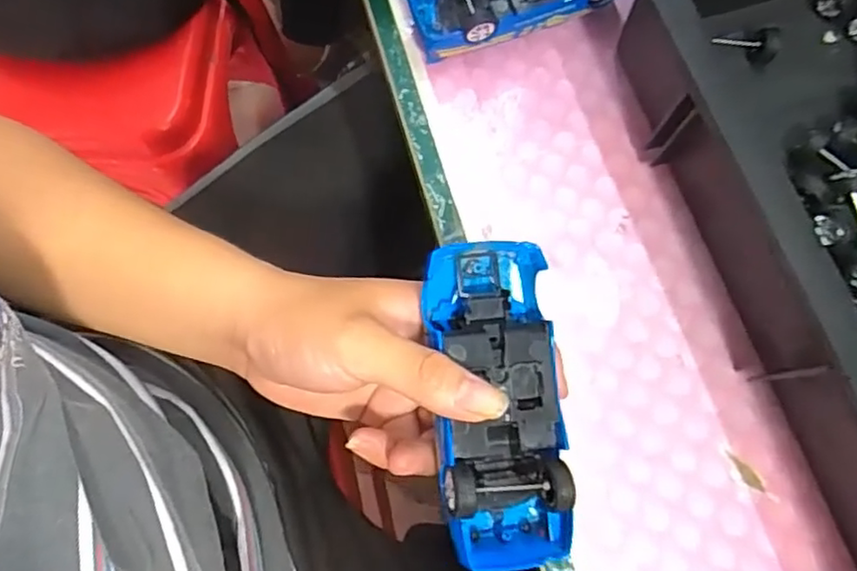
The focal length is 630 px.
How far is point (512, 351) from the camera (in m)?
0.254
